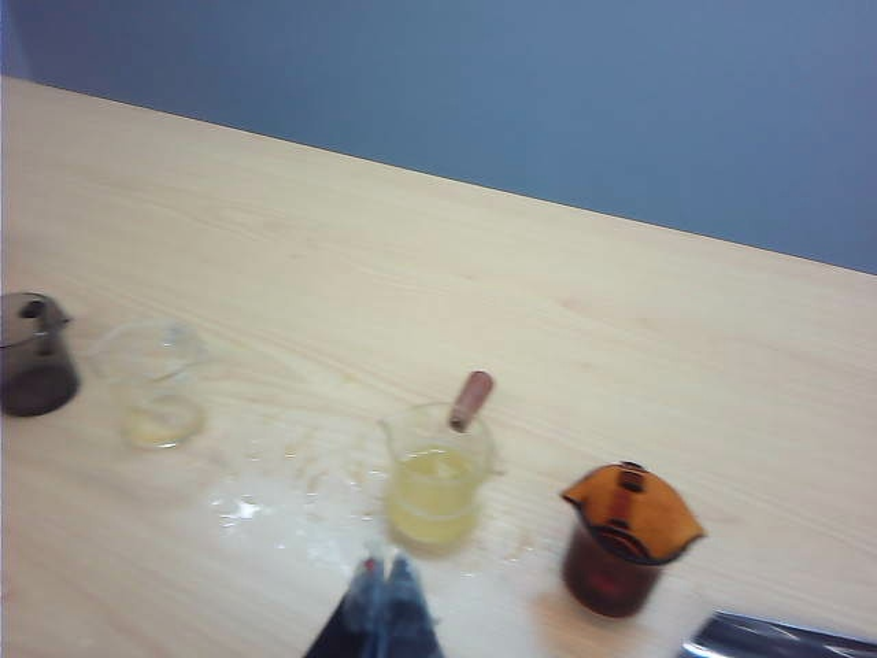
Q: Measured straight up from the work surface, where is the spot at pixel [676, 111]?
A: Roughly 12.6 cm
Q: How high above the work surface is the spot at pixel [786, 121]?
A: Roughly 13.5 cm
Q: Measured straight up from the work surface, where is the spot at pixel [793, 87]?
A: Roughly 16.6 cm
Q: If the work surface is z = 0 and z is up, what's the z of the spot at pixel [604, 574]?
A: Roughly 3.8 cm
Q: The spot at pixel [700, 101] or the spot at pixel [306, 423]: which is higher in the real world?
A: The spot at pixel [700, 101]
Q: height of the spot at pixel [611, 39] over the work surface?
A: Roughly 18.0 cm
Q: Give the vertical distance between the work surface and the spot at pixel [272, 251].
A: Roughly 0.0 cm
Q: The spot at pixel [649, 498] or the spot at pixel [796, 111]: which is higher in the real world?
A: The spot at pixel [796, 111]
